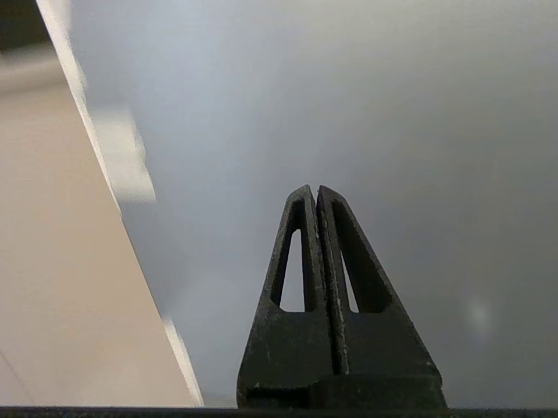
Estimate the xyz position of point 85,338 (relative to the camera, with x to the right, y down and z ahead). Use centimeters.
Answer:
(-28.0, 18.9, 55.3)

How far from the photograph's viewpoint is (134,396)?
22.75 inches

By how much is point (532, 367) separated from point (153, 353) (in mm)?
444

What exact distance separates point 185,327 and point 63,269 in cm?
27.3

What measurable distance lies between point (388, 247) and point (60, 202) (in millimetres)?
392

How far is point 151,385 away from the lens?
1.803 feet

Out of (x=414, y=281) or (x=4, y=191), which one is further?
(x=4, y=191)

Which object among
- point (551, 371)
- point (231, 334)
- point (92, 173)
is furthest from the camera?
point (92, 173)

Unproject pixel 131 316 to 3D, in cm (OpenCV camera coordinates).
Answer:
(-18.9, 13.8, 48.9)

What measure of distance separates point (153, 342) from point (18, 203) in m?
0.242

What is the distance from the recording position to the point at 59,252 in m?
0.483

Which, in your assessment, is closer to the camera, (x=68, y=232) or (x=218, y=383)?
(x=218, y=383)

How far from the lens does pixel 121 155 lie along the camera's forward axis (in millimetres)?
251

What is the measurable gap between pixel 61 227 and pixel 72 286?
9.3 cm

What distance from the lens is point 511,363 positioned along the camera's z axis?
8.55 inches

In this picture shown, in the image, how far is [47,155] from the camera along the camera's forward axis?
1.368 feet

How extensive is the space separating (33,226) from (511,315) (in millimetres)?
516

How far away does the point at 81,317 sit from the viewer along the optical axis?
20.96 inches

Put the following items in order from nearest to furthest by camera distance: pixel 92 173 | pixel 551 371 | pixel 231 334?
1. pixel 551 371
2. pixel 231 334
3. pixel 92 173

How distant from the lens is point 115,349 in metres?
0.538

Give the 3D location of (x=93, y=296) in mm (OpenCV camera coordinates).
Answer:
(-243, 115, 499)

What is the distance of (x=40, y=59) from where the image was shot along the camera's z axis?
1.214 feet
